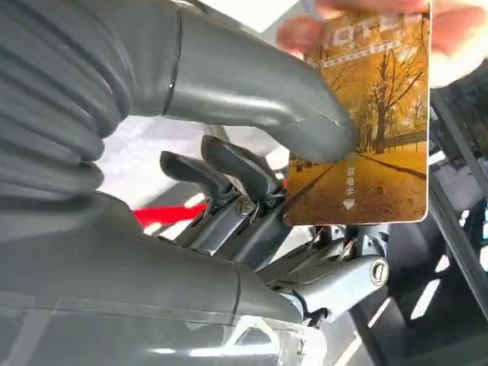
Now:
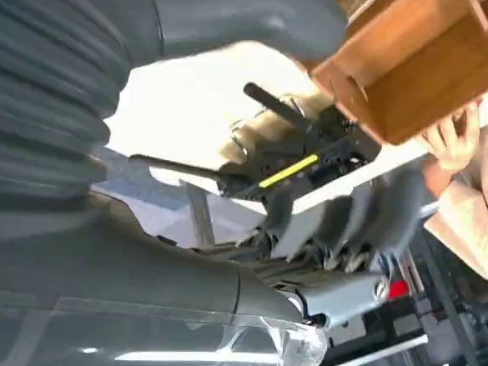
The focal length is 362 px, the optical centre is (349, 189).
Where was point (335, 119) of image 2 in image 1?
out of view
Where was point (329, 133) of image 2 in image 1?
out of view
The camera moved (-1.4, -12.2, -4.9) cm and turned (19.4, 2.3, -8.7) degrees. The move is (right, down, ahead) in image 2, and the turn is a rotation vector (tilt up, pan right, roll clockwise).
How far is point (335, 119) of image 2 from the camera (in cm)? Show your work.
In image 1: out of view, so can't triangulate
Depth ≈ 38.7 cm
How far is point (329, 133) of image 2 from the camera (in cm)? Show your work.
In image 1: out of view, so can't triangulate
Depth ≈ 38.1 cm
